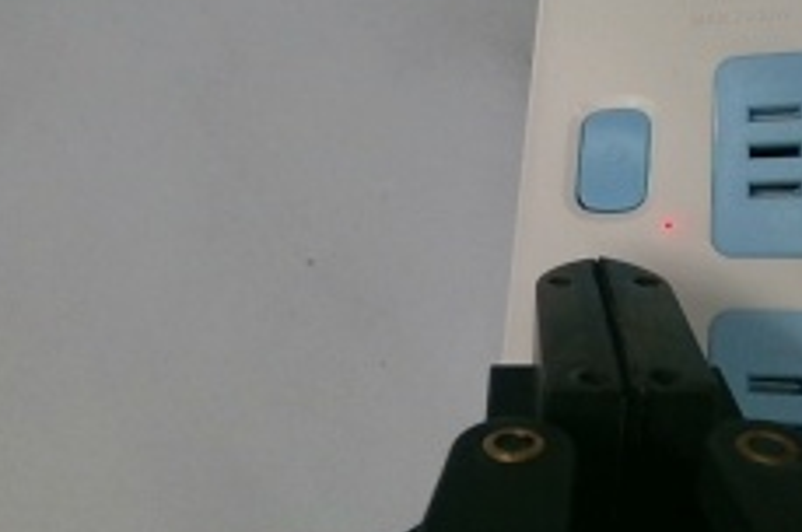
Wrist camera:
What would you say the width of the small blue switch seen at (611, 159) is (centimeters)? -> Approximately 1.1 cm.
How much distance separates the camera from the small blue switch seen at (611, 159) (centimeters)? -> The camera is 12.2 cm from the small blue switch seen at (611, 159).
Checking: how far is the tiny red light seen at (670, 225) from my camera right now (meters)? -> Estimated at 0.116 m.
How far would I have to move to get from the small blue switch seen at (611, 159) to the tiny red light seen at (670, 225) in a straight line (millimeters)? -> Close to 15 mm.
